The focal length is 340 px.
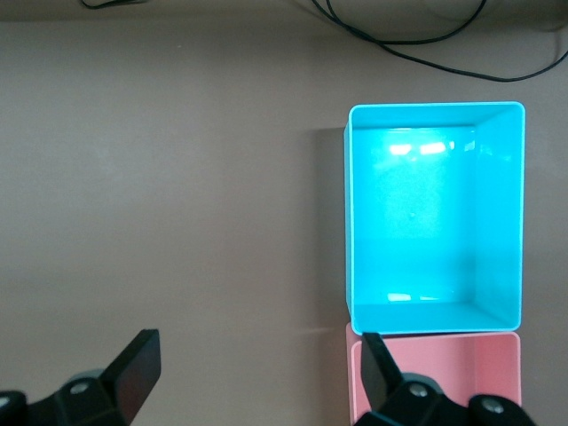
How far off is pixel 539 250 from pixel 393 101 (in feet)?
1.16

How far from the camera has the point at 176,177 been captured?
573 mm

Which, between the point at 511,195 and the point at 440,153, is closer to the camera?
the point at 511,195

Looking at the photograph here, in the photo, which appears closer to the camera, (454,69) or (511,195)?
(511,195)

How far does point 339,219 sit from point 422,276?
0.17 m

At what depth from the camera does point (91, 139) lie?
570 millimetres

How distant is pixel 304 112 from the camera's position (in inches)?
22.30

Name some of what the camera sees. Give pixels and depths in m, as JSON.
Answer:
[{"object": "blue bin", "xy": [436, 106], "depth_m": 0.466}]

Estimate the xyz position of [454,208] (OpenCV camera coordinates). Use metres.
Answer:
(0.283, -0.011, 0.573)

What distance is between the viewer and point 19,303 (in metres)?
0.59

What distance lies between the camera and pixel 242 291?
1.915ft

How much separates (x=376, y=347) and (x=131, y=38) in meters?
0.62

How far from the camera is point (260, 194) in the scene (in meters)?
0.57

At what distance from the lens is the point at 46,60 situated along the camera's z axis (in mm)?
563

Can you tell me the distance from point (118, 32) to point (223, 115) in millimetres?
220

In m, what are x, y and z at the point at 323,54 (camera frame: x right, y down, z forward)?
(0.061, -0.262, 0.561)

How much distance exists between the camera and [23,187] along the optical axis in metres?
0.57
